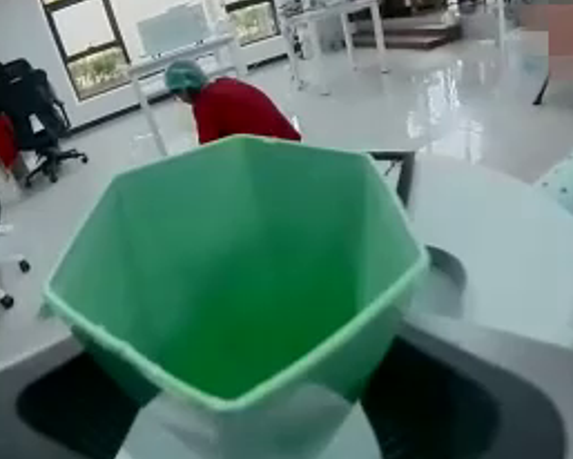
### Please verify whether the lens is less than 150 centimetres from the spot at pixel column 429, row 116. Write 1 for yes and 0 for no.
0

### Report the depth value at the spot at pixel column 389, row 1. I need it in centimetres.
The spot at pixel column 389, row 1 sits about 408.2 centimetres away.

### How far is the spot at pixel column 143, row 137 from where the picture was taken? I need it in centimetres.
Maybe 311.4 centimetres.

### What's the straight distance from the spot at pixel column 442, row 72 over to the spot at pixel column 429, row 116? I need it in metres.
approx 0.954 metres

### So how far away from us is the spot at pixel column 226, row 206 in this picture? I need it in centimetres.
The depth is 9.5 centimetres.

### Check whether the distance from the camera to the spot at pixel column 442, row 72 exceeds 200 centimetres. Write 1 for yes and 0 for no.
1

